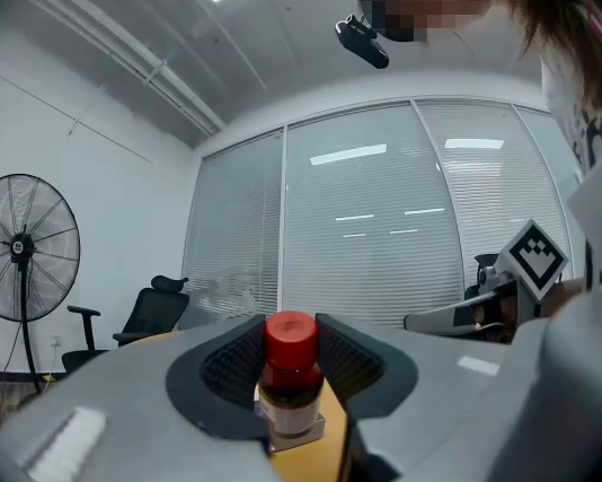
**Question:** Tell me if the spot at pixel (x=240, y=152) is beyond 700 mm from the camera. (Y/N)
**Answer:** Y.

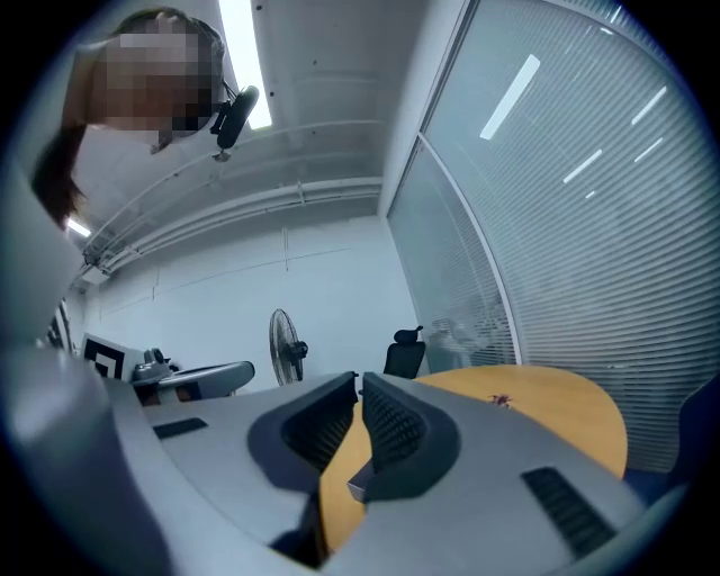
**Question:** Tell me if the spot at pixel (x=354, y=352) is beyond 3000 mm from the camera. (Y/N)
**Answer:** N.

